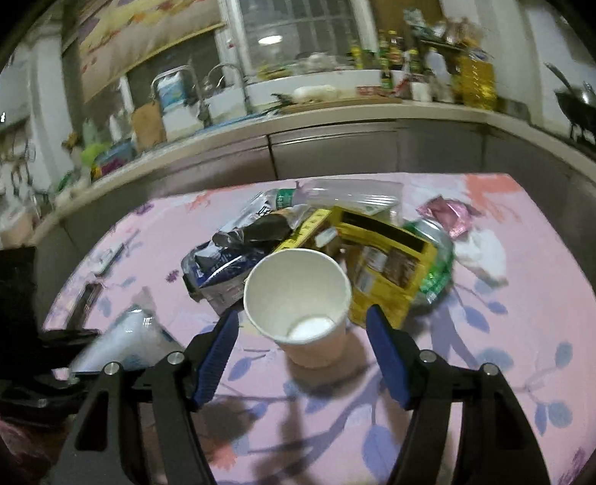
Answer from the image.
Query: What distance separates the paper cup from the camera (centimetres)? Reply in plain English.
Result: In this image, the depth of the paper cup is roughly 18.5 centimetres.
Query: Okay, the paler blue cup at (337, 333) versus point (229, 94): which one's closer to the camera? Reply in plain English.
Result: There isn't a paler blue cup in this view.
